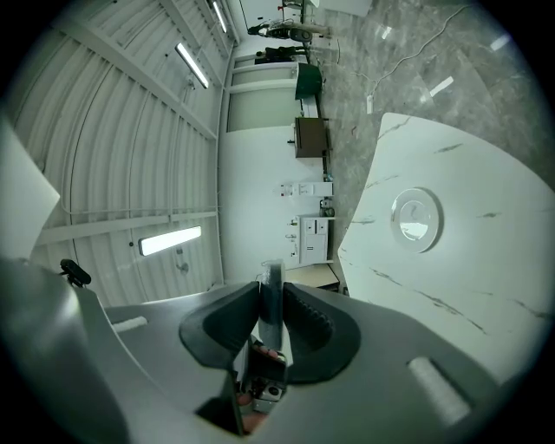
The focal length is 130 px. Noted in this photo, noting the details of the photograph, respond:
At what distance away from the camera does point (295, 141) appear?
2.785m

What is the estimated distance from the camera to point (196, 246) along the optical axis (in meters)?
2.695

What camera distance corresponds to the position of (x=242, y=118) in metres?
3.241

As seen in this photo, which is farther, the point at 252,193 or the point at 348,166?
the point at 252,193

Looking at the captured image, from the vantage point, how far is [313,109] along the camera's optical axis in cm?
293.1

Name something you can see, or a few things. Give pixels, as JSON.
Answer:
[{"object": "clear plate", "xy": [417, 218]}]

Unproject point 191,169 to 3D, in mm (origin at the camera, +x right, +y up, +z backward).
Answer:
(-1810, 1118, -2463)

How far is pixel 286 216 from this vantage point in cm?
323.0

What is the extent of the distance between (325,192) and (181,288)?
3588 mm

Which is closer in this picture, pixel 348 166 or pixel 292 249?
pixel 348 166

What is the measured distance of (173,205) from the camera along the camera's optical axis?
200.8 centimetres

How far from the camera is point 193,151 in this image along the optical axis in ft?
8.109

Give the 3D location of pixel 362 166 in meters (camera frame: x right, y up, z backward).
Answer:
(1.220, 0.746, -1.533)

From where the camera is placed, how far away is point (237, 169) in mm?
3245

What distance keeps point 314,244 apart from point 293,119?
11.143ft

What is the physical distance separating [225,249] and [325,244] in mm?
2598

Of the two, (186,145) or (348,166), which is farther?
(186,145)

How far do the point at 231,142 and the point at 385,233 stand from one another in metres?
3.932
